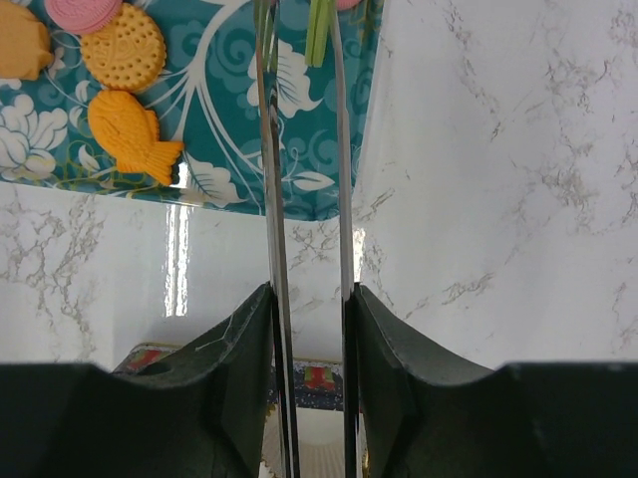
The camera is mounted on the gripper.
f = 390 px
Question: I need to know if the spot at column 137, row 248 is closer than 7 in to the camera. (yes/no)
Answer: no

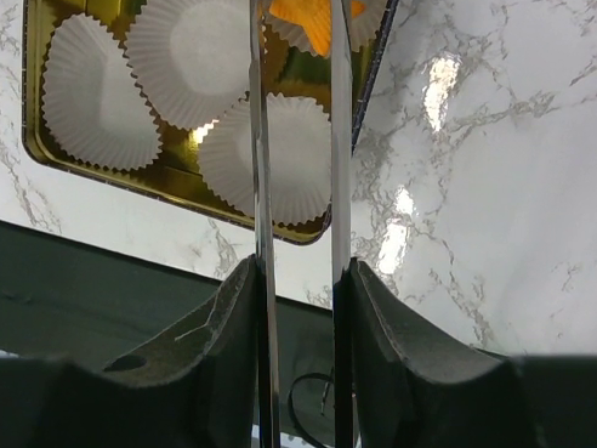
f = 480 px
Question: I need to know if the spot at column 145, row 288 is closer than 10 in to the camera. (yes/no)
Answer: no

